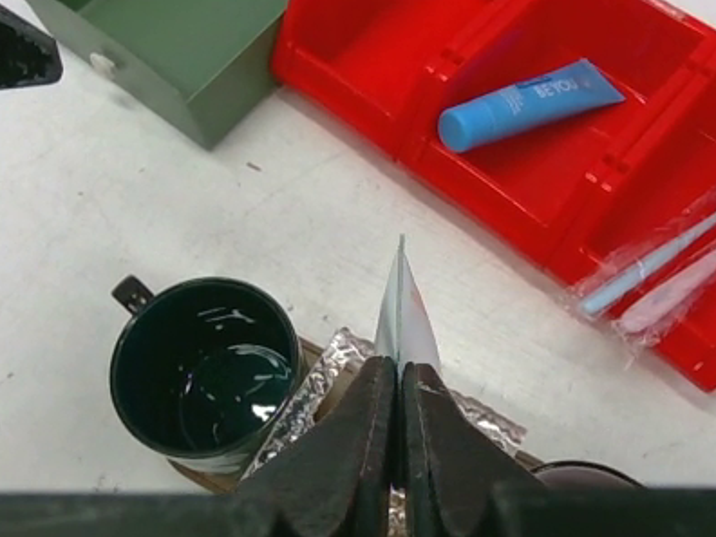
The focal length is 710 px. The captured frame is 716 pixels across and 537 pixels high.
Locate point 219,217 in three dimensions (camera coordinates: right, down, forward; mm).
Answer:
(-94, -34, 496)

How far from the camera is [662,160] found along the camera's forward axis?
1.491 ft

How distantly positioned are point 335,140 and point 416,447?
432 millimetres

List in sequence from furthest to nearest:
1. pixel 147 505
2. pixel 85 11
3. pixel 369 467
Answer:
pixel 85 11
pixel 369 467
pixel 147 505

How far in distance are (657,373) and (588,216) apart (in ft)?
0.36

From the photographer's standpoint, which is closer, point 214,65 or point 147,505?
point 147,505

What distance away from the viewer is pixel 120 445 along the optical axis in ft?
1.44

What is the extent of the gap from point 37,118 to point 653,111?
0.44m

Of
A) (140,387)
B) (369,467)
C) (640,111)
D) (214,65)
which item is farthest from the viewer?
(214,65)

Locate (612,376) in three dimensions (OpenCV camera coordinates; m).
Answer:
(0.154, 0.066, 0.420)

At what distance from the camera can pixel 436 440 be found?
0.10 metres

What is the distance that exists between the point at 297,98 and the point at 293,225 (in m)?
0.10

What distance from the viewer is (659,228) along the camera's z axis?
0.41 m

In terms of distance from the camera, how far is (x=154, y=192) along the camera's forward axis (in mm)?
511

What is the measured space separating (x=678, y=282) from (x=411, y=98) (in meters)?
0.19

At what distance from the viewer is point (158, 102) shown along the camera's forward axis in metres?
0.51

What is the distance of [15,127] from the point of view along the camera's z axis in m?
0.55

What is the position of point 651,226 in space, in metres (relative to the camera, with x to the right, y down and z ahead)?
(0.188, -0.027, 0.442)

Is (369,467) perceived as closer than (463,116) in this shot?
Yes

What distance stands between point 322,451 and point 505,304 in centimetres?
36.6

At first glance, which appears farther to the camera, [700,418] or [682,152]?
[682,152]

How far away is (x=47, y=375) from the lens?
46.2 cm

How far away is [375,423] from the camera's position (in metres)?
0.10
